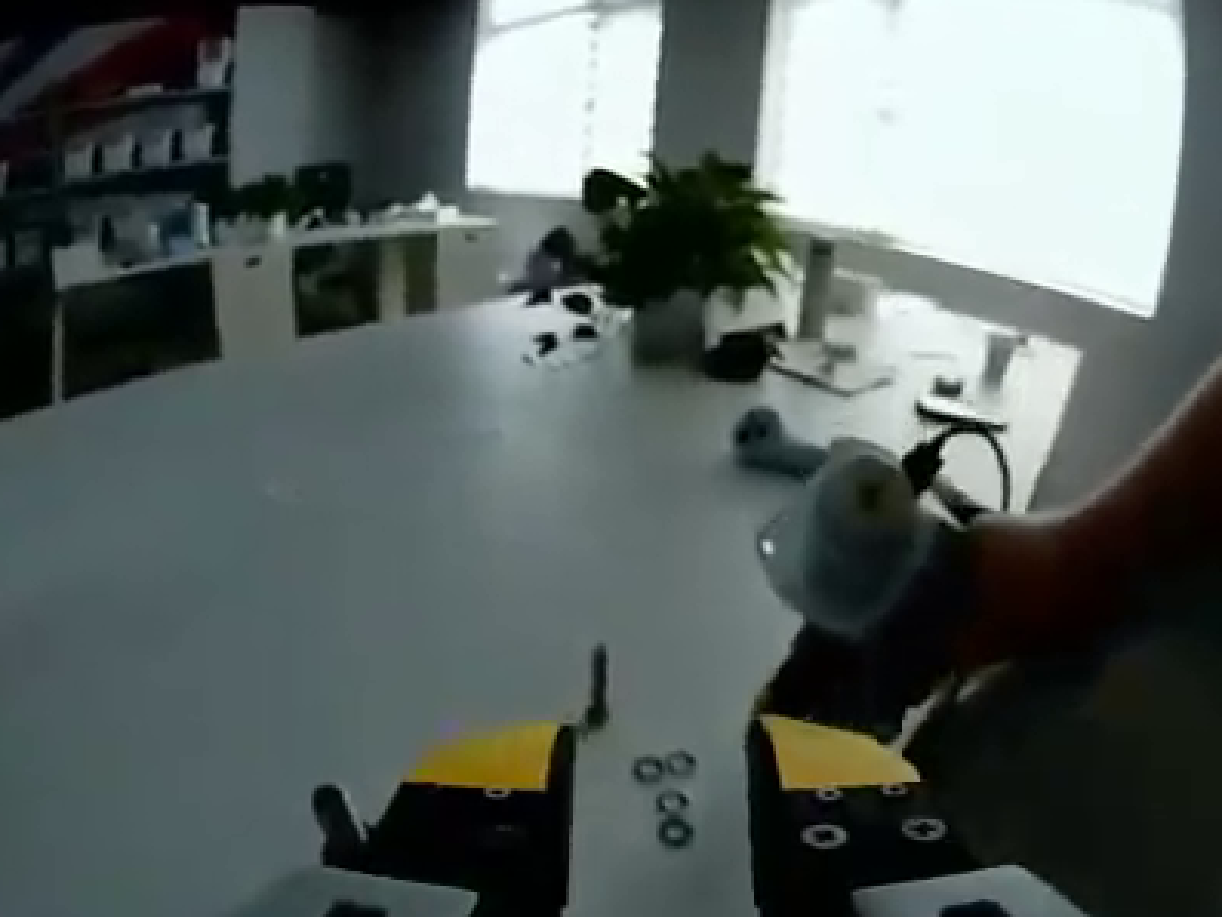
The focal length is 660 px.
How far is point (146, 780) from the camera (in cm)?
26.6
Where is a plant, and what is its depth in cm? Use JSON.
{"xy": [700, 232], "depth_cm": 100.7}
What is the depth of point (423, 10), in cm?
412.3
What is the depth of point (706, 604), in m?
0.506
